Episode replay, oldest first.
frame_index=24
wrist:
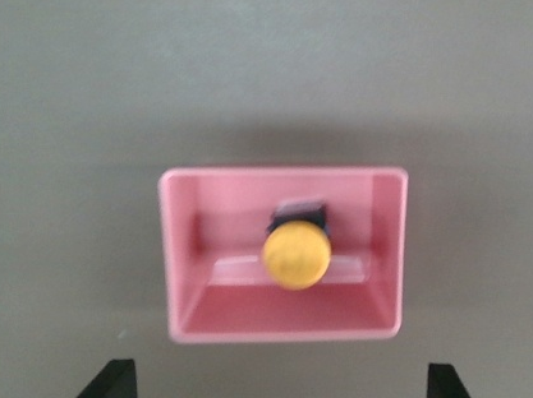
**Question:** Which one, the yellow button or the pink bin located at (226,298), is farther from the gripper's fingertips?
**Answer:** The pink bin.

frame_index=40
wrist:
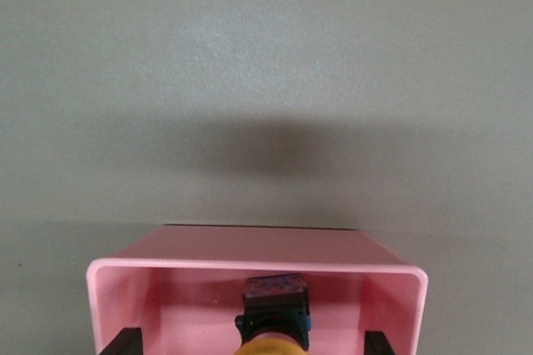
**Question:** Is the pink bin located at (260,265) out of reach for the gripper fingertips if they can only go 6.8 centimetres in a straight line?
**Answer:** No.

